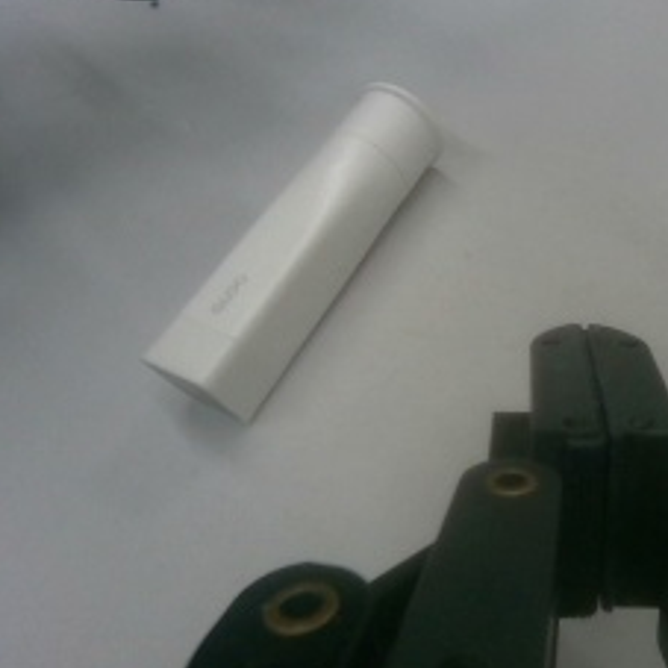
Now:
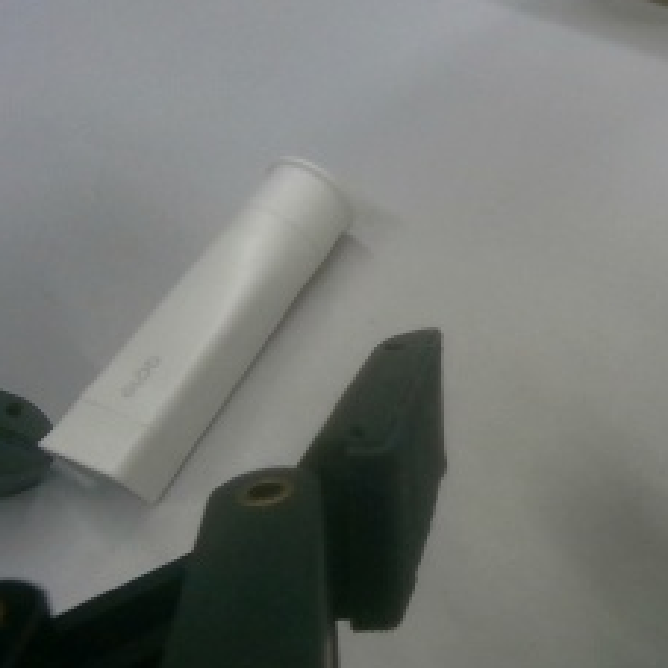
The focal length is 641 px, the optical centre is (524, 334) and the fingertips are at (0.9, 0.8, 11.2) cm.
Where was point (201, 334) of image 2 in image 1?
[295, 255]
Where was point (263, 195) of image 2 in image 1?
[355, 121]
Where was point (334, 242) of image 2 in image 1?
[421, 173]
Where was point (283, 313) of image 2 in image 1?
[371, 242]
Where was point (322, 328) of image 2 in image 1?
[409, 259]
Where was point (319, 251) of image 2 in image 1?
[407, 181]
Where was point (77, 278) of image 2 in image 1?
[169, 199]
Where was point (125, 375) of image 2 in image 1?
[216, 292]
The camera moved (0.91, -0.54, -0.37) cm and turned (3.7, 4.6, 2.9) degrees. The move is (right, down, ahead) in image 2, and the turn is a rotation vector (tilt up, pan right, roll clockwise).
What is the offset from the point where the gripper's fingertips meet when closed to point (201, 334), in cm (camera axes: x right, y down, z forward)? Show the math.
In image 1: (295, 255)
Lens distortion: small
Corrected for the turn = (295, 255) rotated by (-3.7, -4.6, -2.9) degrees = (234, 308)
Parallax in x = 234 − 201 = 33 px
Pixels from centre = 234 − 524 = -290 px
Depth = (focal length × move right − pixels from centre × move ahead) / parallax = (641 × 0.91 − (-290) × (-0.37)) / 33 = (583.31 − 107.3) / 33 = 476.01 / 33 = 14.4 cm
Right of the camera = (x − centre x) × depth / focal length = (201 − 524) × 14.4 / 641 = -7.3 cm
Down from the camera = (y − centre y) × depth / focal length = (334 − 334) × 14.4 / 641 = 0.0 cm
From the fingertips = (right, down, depth) − fingertips = (-7.3, 0.0, 14.4) − (0.9, 0.8, 11.2) = (-8.2, -0.8, 3.2) cm
Would the fingertips close on that exact spot? no
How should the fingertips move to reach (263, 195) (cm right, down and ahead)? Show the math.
In image 1: (355, 121)
Lens distortion: small
Corrected for the turn = (355, 121) rotated by (-3.7, -4.6, -2.9) degrees = (293, 171)
Parallax in x = 293 − 263 = 30 px
Pixels from centre = 293 − 524 = -231 px
Depth = (focal length × move right − pixels from centre × move ahead) / parallax = (641 × 0.91 − (-231) × (-0.37)) / 30 = (583.31 − 85.47) / 30 = 497.84 / 30 = 16.6 cm
Right of the camera = (x − centre x) × depth / focal length = (263 − 524) × 16.6 / 641 = -6.8 cm
Down from the camera = (y − centre y) × depth / focal length = (195 − 334) × 16.6 / 641 = -3.6 cm
From the fingertips = (right, down, depth) − fingertips = (-6.8, -3.6, 16.6) − (0.9, 0.8, 11.2) = (-7.7, -4.4, 5.4) cm
Would the fingertips close on that exact spot? no
